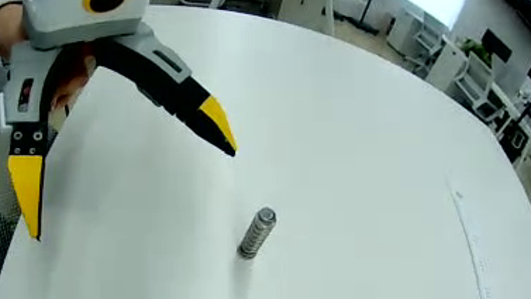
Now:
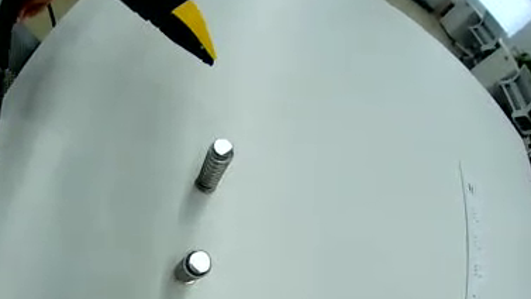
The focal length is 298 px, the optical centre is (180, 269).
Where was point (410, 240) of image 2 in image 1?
[421, 259]
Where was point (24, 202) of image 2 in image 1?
[75, 288]
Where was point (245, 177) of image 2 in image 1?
[276, 238]
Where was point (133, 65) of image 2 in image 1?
[153, 149]
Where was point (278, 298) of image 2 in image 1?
out of view
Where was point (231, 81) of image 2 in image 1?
[243, 153]
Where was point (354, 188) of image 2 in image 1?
[365, 227]
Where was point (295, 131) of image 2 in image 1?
[306, 189]
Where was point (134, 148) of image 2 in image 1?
[174, 227]
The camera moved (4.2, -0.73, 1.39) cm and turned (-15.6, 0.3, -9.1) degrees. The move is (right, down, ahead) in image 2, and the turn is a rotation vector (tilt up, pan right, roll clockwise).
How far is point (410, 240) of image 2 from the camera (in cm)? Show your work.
Match in image 1: (421, 259)
Lens distortion: too large to triangulate
Depth by eye ≈ 24.6 cm
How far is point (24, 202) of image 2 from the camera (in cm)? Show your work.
Match in image 1: (75, 288)
Lens distortion: too large to triangulate
Depth by eye ≈ 21.2 cm
